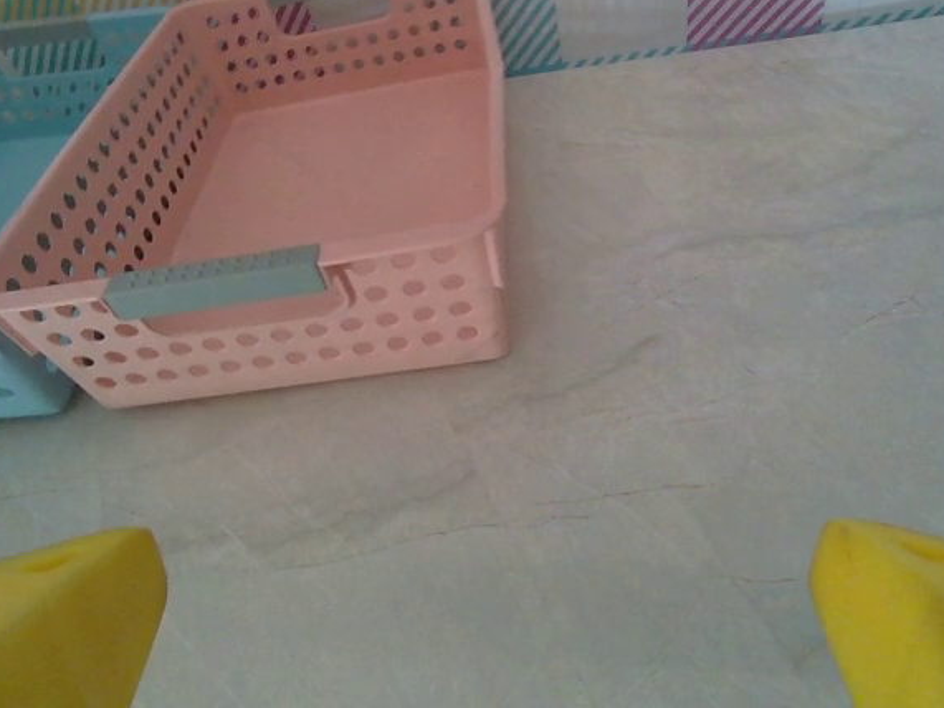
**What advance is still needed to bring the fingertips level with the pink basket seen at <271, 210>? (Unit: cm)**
about 30.9 cm

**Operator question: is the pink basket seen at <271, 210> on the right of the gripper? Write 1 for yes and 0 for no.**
0

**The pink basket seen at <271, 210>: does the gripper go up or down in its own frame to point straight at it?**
down

